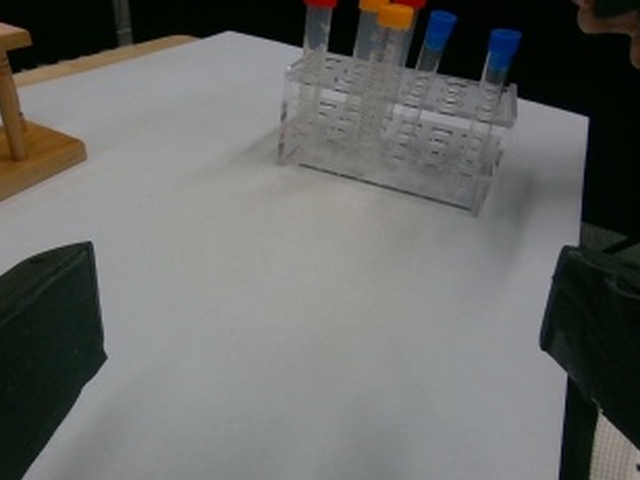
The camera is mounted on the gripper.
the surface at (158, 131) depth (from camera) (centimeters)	37.7
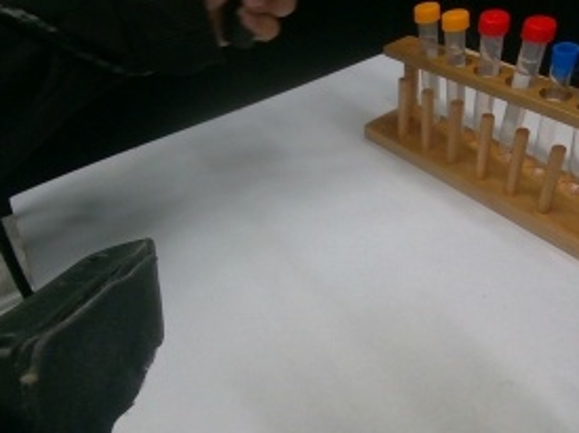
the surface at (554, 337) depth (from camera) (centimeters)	26.6
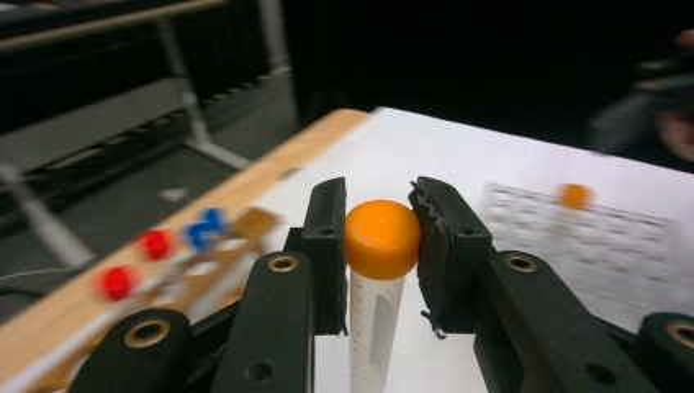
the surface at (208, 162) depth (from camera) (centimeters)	175.2
